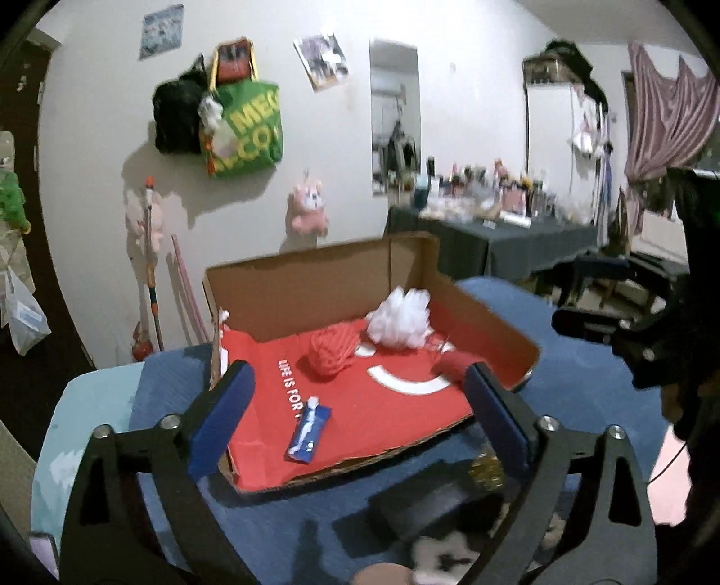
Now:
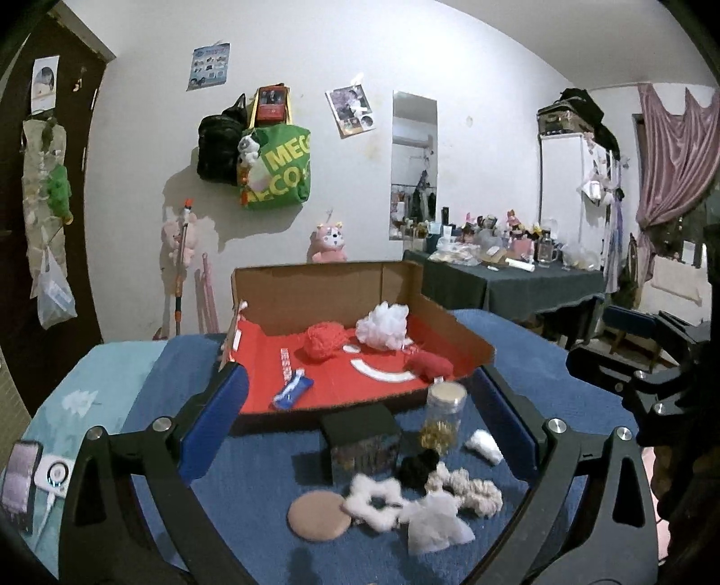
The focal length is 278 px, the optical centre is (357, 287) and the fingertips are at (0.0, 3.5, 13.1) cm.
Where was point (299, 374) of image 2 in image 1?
[312, 406]
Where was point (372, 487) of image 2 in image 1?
[436, 548]
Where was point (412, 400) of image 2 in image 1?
[458, 426]
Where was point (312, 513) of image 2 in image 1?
out of view
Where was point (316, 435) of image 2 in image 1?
[354, 490]
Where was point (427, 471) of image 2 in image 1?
[493, 518]
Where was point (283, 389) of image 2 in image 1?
[297, 432]
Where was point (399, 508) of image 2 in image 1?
[469, 563]
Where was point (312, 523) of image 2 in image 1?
out of view
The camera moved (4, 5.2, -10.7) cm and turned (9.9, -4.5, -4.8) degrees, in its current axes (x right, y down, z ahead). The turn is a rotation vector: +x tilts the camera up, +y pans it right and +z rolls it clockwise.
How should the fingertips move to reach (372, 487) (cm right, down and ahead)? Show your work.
Same point in image 1: (436, 548)
Lens distortion: too large to triangulate
Estimated depth ≈ 20.2 cm
Right of the camera ≈ 1.4 cm
Down from the camera ≈ 18.0 cm
Offset = (right, down, depth) - fingertips = (1.4, 18.0, 20.2) - (0.0, 3.5, 13.1) = (1.4, 14.5, 7.1) cm
Between the fingers? no
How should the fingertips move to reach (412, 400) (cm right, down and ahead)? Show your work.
Same point in image 1: (458, 426)
Lens distortion: too large to triangulate
Estimated depth ≈ 31.5 cm
Right of the camera ≈ 6.7 cm
Down from the camera ≈ 13.8 cm
Offset = (right, down, depth) - fingertips = (6.7, 13.8, 31.5) - (0.0, 3.5, 13.1) = (6.7, 10.3, 18.4) cm
Between the fingers? no
